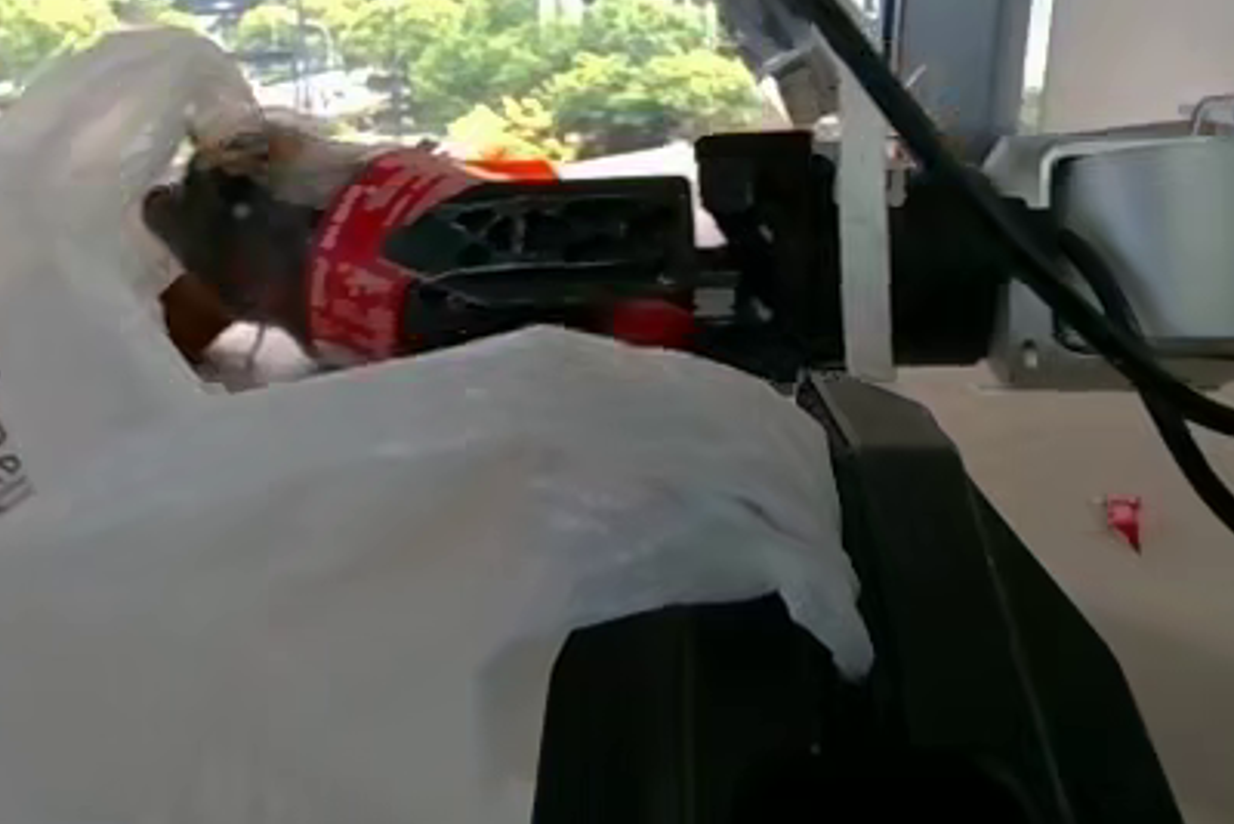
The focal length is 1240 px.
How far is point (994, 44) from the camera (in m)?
1.15
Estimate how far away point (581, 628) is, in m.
0.07
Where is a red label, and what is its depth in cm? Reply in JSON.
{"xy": [359, 288], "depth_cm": 28.5}
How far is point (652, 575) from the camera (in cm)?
6.8
